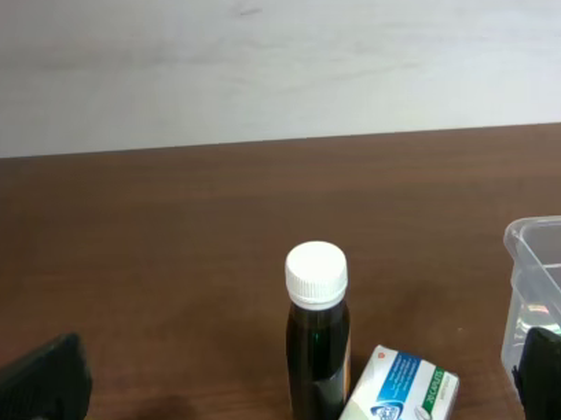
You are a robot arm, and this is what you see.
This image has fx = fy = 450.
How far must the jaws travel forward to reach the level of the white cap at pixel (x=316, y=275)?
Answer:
10cm
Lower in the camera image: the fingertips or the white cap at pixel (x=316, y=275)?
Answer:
the fingertips
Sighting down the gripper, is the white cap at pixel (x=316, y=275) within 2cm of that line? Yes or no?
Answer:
no
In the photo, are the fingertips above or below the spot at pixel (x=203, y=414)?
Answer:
above
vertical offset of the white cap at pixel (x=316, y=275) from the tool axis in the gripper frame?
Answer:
down: 5cm
